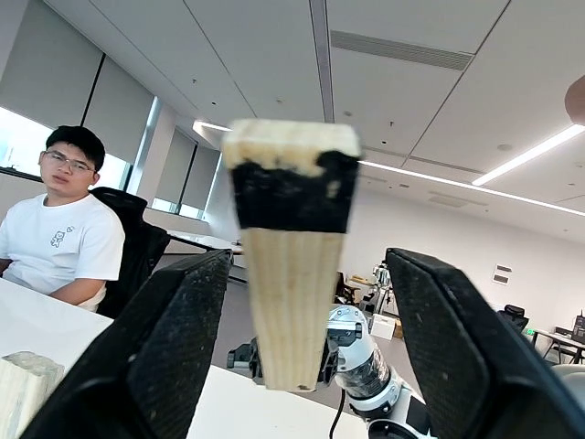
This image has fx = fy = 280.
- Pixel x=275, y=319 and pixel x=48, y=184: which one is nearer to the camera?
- The closer one is pixel x=275, y=319.
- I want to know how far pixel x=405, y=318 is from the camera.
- Pixel x=405, y=318 sits about 91 millimetres away.
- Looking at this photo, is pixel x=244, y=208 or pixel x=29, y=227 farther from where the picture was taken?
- Pixel x=29, y=227 is the farther one.
